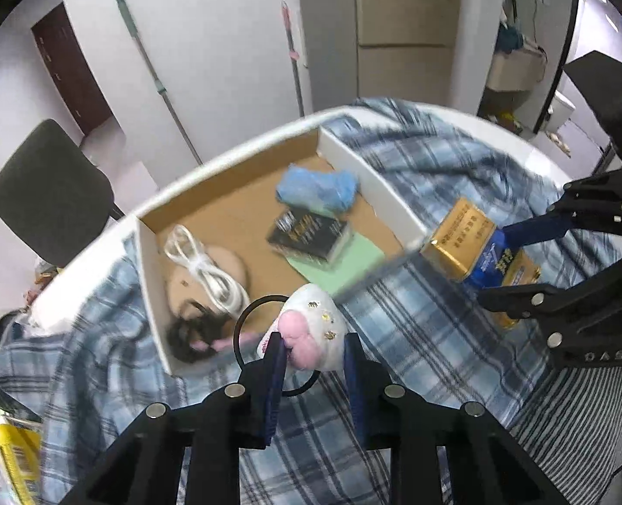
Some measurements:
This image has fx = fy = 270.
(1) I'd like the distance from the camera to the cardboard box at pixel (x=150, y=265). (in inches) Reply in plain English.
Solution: Its depth is about 9.3 inches.
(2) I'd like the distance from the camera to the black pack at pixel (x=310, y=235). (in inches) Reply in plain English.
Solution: Its depth is about 9.1 inches.
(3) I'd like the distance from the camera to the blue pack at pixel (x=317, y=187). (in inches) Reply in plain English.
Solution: Its depth is about 10.2 inches.
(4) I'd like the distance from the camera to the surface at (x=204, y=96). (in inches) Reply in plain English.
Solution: Its depth is about 40.8 inches.
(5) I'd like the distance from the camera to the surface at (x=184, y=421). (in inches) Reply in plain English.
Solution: Its depth is about 2.5 inches.
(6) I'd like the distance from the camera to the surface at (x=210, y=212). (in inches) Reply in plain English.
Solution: Its depth is about 11.6 inches.
